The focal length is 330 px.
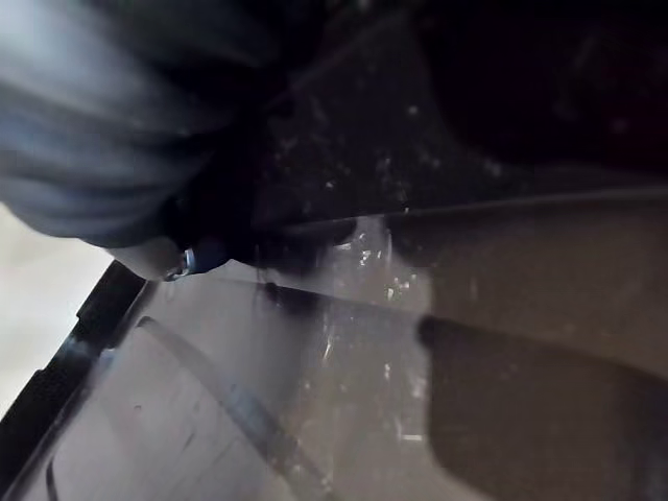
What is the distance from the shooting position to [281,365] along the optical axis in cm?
8.6

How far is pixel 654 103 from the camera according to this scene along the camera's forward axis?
3.7cm

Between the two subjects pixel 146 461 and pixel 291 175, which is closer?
pixel 291 175

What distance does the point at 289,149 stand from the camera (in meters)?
0.067

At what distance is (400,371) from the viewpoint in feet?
0.203

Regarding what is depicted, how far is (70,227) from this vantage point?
72 mm

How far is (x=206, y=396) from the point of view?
0.340ft

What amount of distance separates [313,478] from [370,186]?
0.061 m

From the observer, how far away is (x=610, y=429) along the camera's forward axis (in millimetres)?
40

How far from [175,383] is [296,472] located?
0.069m

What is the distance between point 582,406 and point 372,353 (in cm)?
3.4

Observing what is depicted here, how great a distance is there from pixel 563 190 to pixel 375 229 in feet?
0.117

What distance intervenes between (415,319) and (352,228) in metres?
0.030

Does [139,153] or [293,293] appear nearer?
[139,153]

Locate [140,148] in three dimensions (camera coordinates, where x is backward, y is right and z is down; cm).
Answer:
(-6.1, -3.3, -2.2)

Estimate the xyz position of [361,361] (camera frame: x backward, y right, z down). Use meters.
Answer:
(-0.069, 0.009, 0.020)

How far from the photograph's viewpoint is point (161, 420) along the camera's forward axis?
117 mm

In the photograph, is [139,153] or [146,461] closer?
[139,153]

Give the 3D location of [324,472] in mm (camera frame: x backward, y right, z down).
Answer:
(-66, 1, 41)

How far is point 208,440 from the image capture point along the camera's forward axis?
0.311 ft

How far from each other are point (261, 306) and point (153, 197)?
44 millimetres

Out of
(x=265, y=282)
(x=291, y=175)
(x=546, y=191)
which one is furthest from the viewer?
(x=265, y=282)

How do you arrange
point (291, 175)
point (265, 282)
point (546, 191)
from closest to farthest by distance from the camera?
1. point (546, 191)
2. point (291, 175)
3. point (265, 282)
